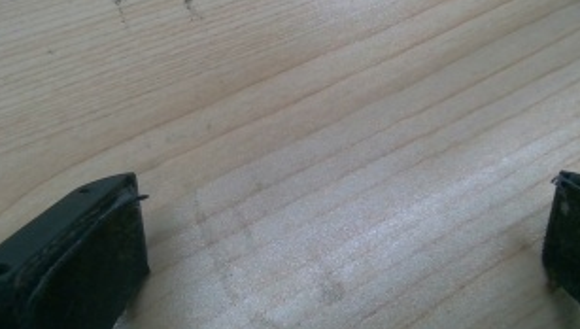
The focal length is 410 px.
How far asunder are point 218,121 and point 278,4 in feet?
0.15

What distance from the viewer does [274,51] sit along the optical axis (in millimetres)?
124

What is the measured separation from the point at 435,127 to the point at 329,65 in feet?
0.12

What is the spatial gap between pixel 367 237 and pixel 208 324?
4.1cm

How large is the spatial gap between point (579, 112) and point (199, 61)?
0.11 m

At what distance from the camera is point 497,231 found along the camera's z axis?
3.81 inches

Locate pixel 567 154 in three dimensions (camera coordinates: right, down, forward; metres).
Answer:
(0.073, -0.003, 0.105)

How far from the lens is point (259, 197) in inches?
4.06

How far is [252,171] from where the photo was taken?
106 millimetres

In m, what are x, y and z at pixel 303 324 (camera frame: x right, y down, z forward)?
(0.003, 0.035, 0.089)

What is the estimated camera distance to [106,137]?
0.11 m

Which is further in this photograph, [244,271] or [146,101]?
[146,101]

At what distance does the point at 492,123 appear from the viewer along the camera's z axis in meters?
0.11

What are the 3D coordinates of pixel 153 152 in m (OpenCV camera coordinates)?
(-0.036, -0.003, 0.110)

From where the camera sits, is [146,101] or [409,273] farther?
[146,101]

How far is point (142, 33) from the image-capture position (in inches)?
5.09

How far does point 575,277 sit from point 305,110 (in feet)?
0.24

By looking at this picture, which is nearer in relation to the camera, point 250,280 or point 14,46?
point 250,280

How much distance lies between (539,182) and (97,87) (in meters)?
0.12

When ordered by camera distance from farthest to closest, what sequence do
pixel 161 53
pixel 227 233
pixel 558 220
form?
pixel 161 53
pixel 227 233
pixel 558 220

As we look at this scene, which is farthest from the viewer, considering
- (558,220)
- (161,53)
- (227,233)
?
(161,53)

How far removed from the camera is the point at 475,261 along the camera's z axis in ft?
0.31

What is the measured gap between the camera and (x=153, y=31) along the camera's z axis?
129mm
